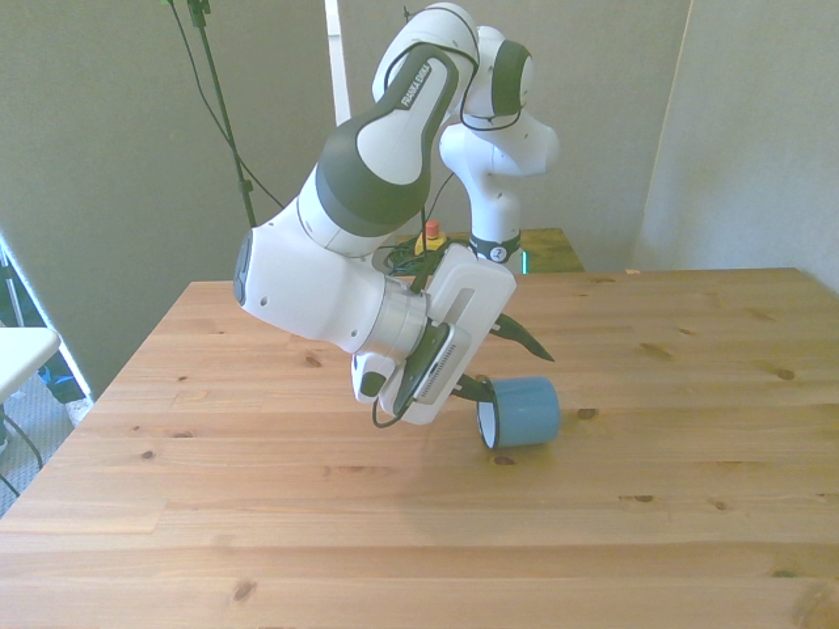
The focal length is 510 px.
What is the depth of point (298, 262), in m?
0.45
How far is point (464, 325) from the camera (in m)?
0.52
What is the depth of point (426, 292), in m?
0.51
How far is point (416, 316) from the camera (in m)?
0.49
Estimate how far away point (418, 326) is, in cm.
48.9
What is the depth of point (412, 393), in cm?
54.9
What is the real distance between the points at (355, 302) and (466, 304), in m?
0.11
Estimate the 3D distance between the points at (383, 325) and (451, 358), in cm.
9.8
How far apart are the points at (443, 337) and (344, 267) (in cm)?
12.8
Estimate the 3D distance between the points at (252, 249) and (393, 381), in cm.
19.2
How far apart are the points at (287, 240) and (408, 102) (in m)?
0.17
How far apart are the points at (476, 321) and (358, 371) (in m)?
0.13
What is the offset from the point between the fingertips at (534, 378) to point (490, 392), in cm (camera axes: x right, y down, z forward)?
-5.3, 1.4, -1.7
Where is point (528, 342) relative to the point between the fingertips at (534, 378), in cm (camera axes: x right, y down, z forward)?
-1.5, -4.4, -3.9
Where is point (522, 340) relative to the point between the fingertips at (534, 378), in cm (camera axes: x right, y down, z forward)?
-2.2, -4.7, -4.3
